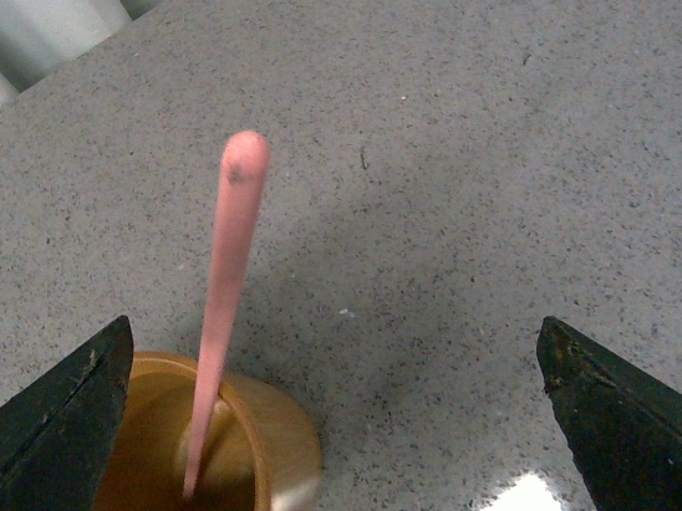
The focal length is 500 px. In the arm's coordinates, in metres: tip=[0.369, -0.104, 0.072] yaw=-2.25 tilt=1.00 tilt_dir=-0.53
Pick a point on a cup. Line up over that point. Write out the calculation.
Cup: at (263, 455)
Going straight down, the gripper lands at: (372, 410)
Gap right in the image ≈ -0.024 m
Gap up in the image ≈ -0.022 m
Image right, in the arm's axes = (cos(yaw), sin(yaw)) = (cos(-2.25), sin(-2.25)) = (-0.628, -0.778)
Image up, in the arm's axes = (-sin(yaw), cos(yaw)) = (0.778, -0.628)
Move = gap right × image right + gap up × image up = -0.024 × (-0.628, -0.778) + (-0.022) × (0.778, -0.628) = (-0.002, 0.032) m
Target = tip + move = (0.369, -0.104) + (-0.002, 0.032) = (0.367, -0.072) m
Length of the move = √((-0.002)² + 0.032²) = 0.032 m
Already lined up (within 0.02 m)? 0.032 ≥ 0.02, so no
